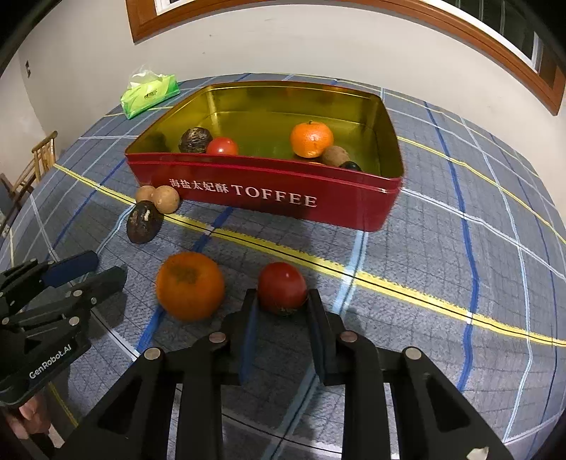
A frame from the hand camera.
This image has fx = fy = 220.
- Suppose this photo were printed on window glass so it reads correctly from indoors. Seen from outdoors, is the tangerine at (x=311, y=139) to the left or right of the large orange at (x=190, y=285)?
= left
- Which direction, right or left, in the image should the large orange at (x=190, y=285) be carried to place it onto the small red tomato-like fruit at (x=282, y=288)?
= right
- If the tangerine at (x=311, y=139) were perfectly sharp in this shot, would any blur on the large orange at (x=190, y=285) come from it being behind the focus or in front of the focus?
= in front of the focus
